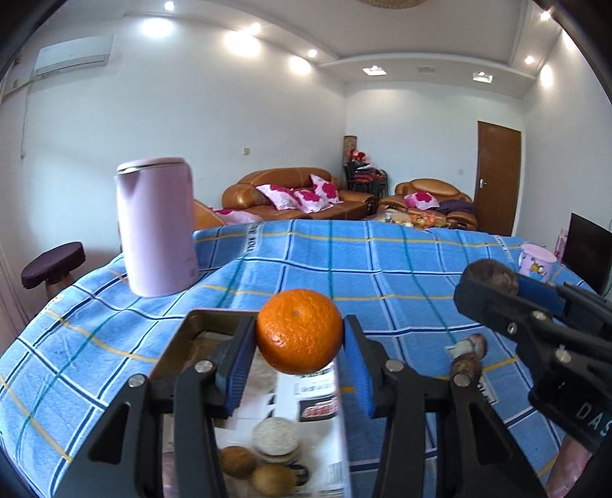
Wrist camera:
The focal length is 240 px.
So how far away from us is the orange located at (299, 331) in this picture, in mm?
around 102 mm
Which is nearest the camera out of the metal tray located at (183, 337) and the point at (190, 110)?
the metal tray located at (183, 337)
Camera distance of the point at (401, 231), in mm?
around 453 mm
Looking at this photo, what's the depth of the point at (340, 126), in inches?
around 153.8 in
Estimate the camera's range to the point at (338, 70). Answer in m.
around 3.105 m
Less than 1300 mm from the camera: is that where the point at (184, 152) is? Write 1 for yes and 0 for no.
0
